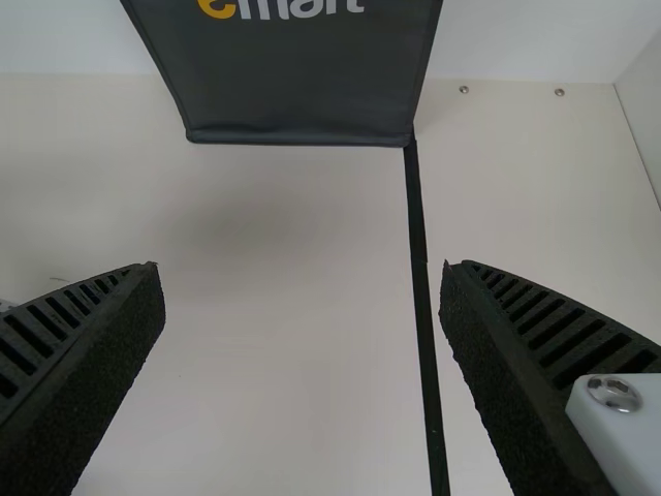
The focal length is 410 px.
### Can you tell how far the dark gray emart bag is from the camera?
0.434 m

